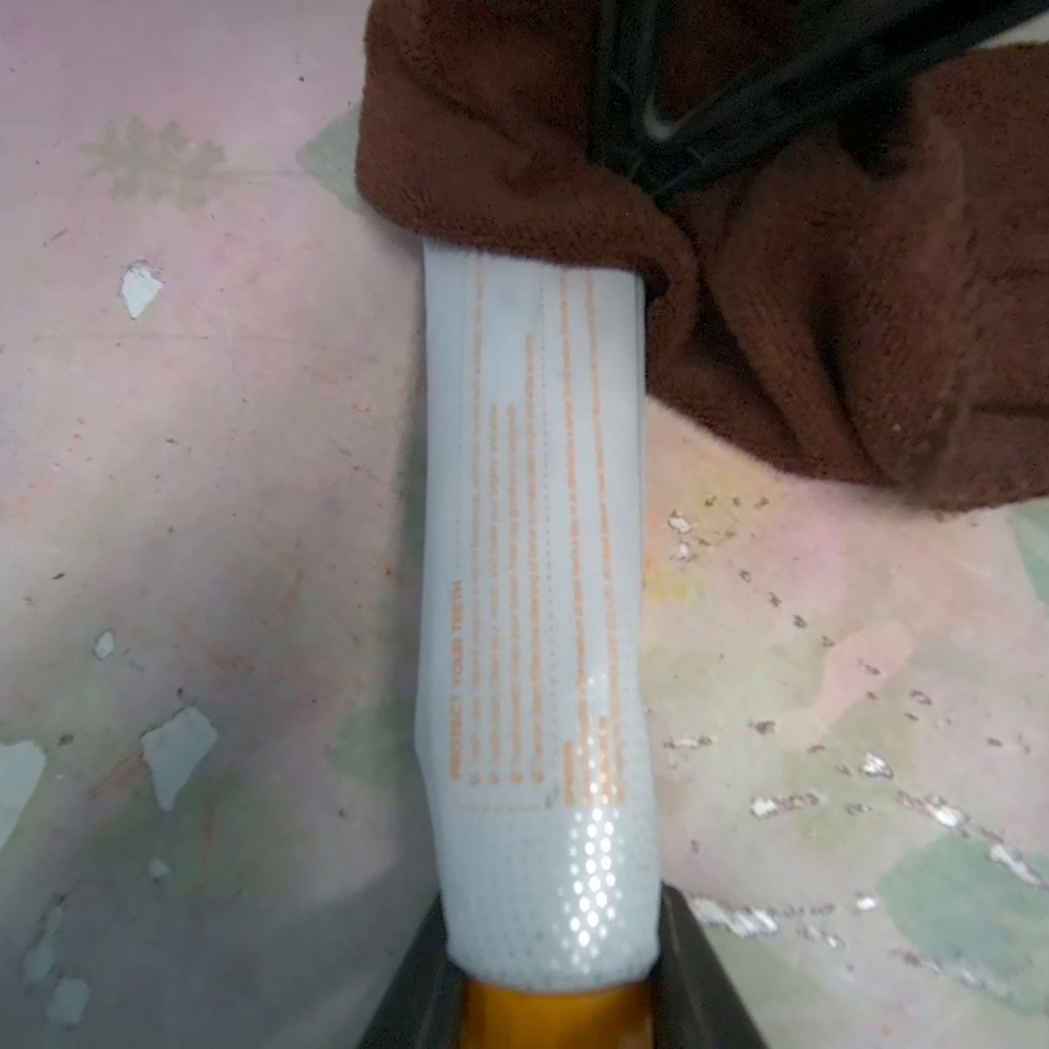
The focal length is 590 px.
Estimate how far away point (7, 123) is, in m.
0.139
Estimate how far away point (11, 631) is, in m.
0.113
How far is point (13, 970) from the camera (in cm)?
9.9
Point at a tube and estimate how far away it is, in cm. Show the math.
Position in the image: (532, 591)
Edge pixels: (522, 259), (543, 997)
Size in the image = sqrt((543 - 522)**2 + (997 - 259)**2) = 738 px
Actual size ~ 10.2 cm
Depth = focal length * actual size / size in the image = 590 * 10.2 / 738 = 8.2 cm
